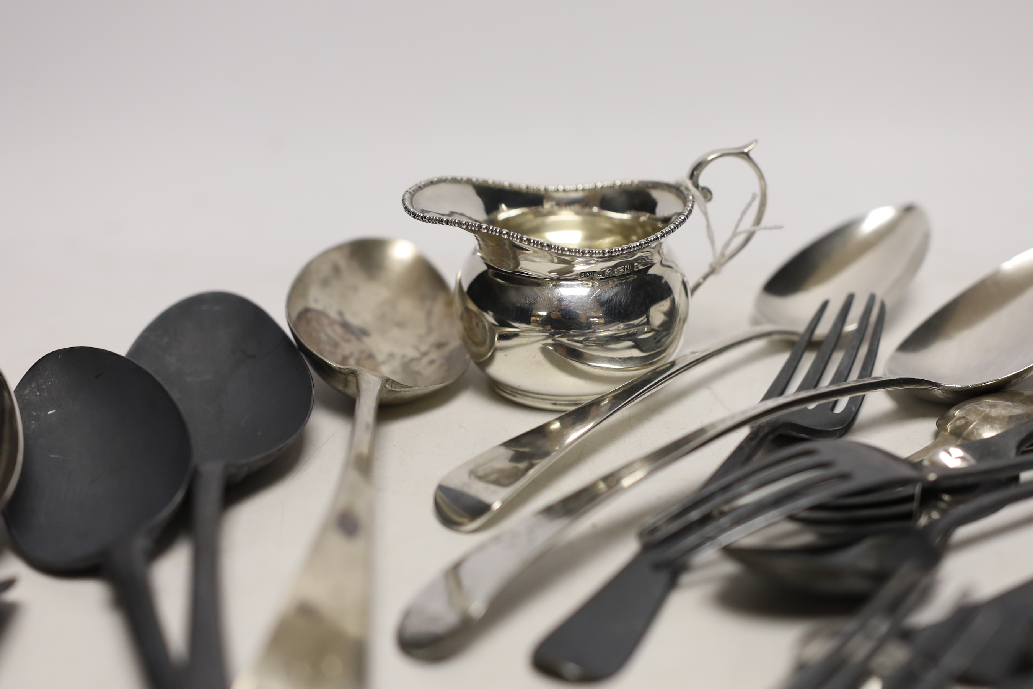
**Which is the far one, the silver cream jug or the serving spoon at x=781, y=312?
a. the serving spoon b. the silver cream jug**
a

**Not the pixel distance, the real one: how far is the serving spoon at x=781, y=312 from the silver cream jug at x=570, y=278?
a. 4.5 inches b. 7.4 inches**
a

